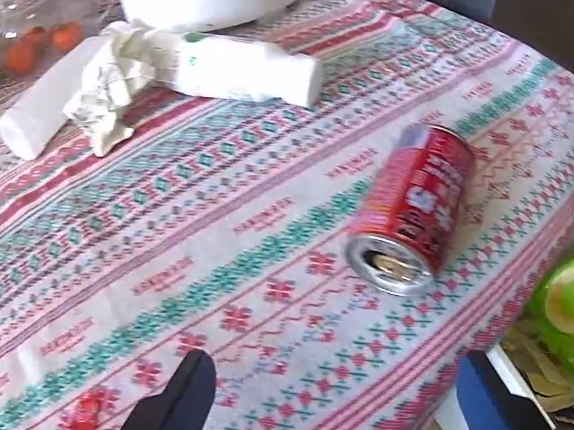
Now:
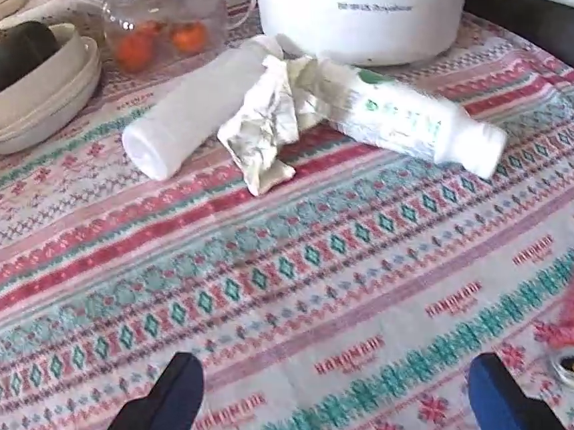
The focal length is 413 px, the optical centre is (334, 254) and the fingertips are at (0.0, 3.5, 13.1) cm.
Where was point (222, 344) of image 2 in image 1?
[63, 281]
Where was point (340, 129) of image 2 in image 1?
[174, 88]
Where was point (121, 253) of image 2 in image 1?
out of view
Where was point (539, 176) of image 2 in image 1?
[369, 98]
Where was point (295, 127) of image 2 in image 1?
[126, 91]
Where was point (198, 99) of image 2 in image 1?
[60, 86]
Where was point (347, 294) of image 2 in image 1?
[164, 225]
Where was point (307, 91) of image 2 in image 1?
[132, 59]
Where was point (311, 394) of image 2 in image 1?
[128, 314]
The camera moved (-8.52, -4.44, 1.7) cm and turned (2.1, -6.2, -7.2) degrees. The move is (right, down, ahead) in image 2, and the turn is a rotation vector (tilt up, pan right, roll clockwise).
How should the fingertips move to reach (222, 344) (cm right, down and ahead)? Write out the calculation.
Same point in image 1: (63, 281)
Lens distortion: too large to triangulate
Depth ≈ 21.8 cm
Right of the camera ≈ -6.2 cm
Down from the camera ≈ 5.0 cm
From the fingertips = (right, down, depth) − fingertips = (-6.2, 5.0, 21.8) − (0.0, 3.5, 13.1) = (-6.2, 1.5, 8.7) cm
If I closed now, would that point be between the fingertips? no
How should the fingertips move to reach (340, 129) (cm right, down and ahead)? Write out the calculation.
Same point in image 1: (174, 88)
Lens distortion: too large to triangulate
Depth ≈ 30.0 cm
Right of the camera ≈ 0.4 cm
Down from the camera ≈ -9.3 cm
From the fingertips = (right, down, depth) − fingertips = (0.4, -9.3, 30.0) − (0.0, 3.5, 13.1) = (0.4, -12.8, 16.9) cm
If I closed now, would that point be between the fingertips? no
